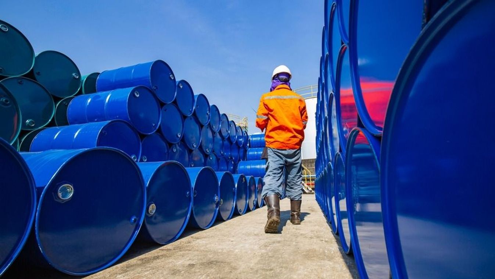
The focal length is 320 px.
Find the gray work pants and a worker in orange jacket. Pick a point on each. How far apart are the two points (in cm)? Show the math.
Gray work pants: pixel (278, 173), depth ≈ 337.8 cm
Worker in orange jacket: pixel (282, 145), depth ≈ 335.6 cm
Gap in the image plane ≈ 30.0 cm
Depth gap = 337.8 − 335.6 = 2.2 cm
Distance = √(gap in the image plane² + depth gap²) = √(30.0² + 2.2²) = 30.1 cm
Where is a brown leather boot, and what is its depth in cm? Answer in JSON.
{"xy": [272, 213], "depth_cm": 308.3}
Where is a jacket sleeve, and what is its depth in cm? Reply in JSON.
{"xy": [262, 116], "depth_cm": 348.5}
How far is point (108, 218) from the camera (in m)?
2.27
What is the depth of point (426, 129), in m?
1.12
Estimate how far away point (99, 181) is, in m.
2.20
